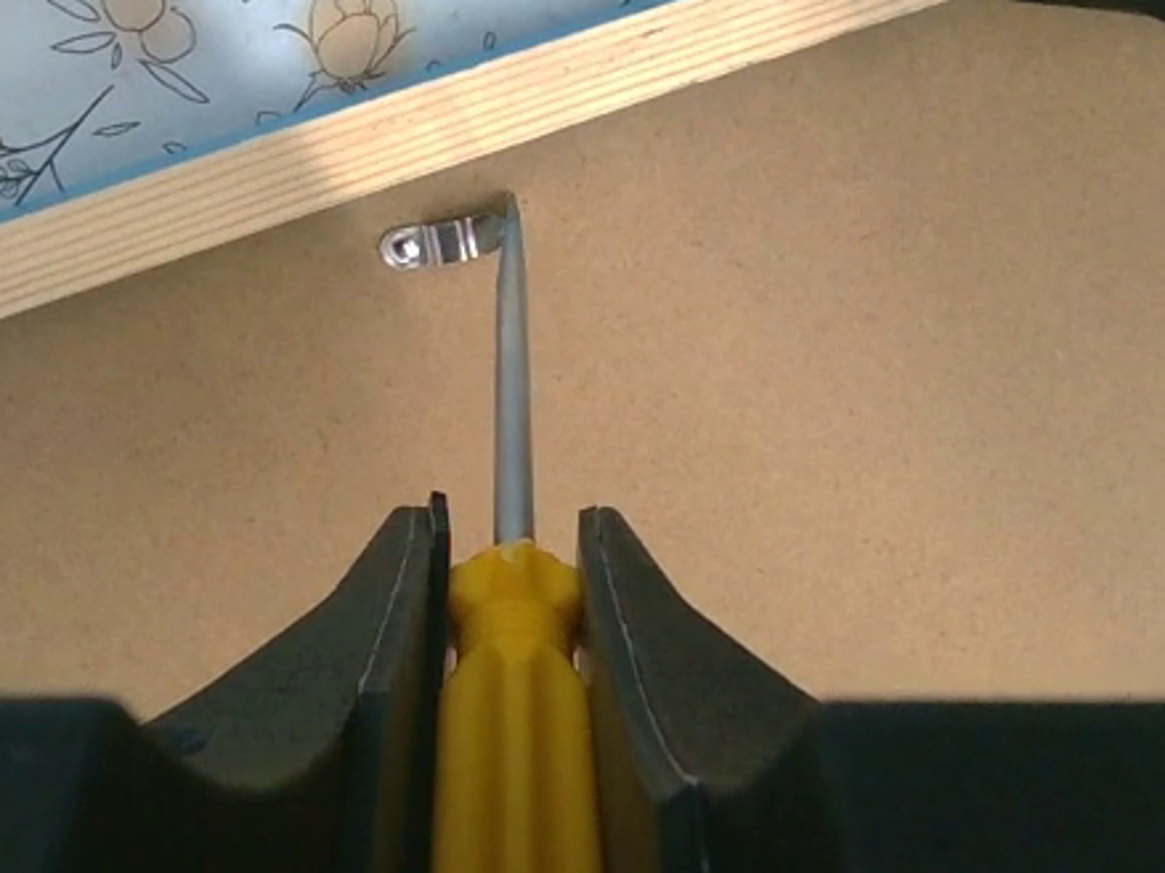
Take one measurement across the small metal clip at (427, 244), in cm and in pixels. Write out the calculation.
Physical span ≈ 2.3 cm
Endpoints: (380, 253), (503, 232)
Span in pixels = sqrt((503 - 380)^2 + (253 - 232)^2) = 125 px
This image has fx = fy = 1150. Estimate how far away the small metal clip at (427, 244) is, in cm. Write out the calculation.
Distance = focal length * physical span / span in pixels = 1150 * 2.3 / 125 = 21.2 cm
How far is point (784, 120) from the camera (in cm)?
21.4
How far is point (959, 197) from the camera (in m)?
0.22
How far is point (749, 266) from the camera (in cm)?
22.2
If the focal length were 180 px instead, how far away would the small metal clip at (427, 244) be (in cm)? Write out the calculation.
Distance = focal length * physical span / span in pixels = 180 * 2.3 / 125 = 3.3 cm
